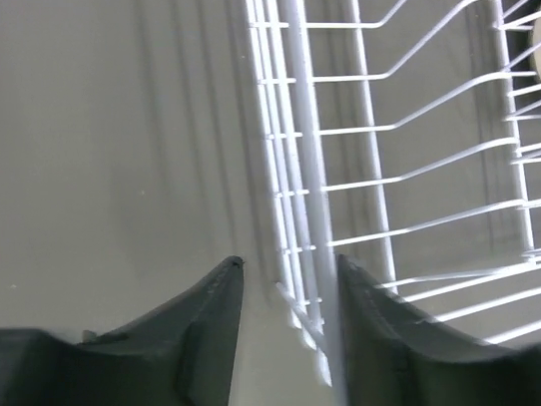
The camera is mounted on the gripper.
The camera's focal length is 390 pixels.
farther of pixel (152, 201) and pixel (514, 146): pixel (514, 146)
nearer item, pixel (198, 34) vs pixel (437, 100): pixel (198, 34)
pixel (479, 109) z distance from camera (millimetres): 270
